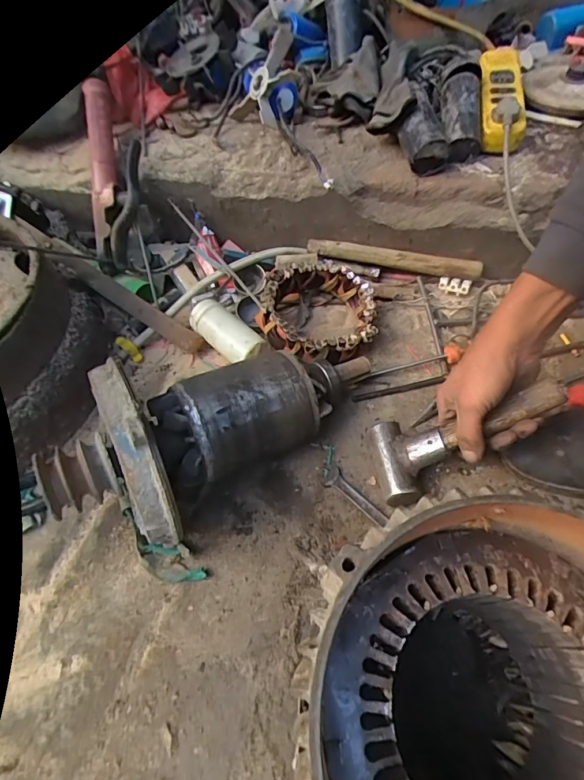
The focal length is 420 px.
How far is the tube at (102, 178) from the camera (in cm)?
65.0
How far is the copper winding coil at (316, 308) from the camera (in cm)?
59.6
